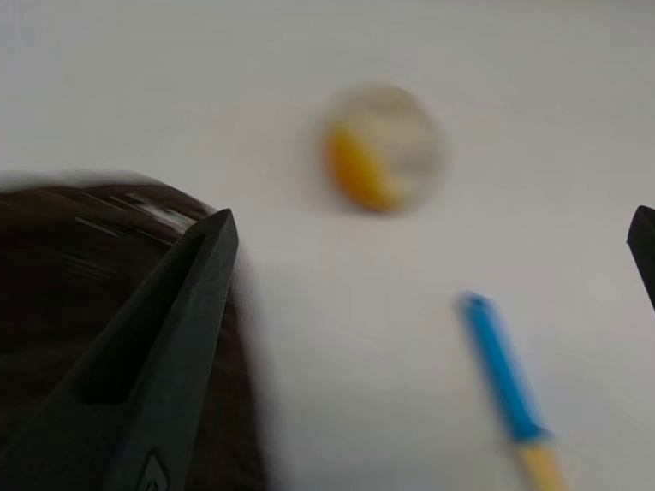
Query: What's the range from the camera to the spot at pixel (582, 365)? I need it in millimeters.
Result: 281 mm
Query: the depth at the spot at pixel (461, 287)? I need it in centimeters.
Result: 28.7 cm
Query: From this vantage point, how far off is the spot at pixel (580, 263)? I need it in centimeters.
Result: 29.6 cm
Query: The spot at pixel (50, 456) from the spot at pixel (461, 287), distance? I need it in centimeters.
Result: 24.1 cm
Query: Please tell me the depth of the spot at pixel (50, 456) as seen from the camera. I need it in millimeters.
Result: 70 mm
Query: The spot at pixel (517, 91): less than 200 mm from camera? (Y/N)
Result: N
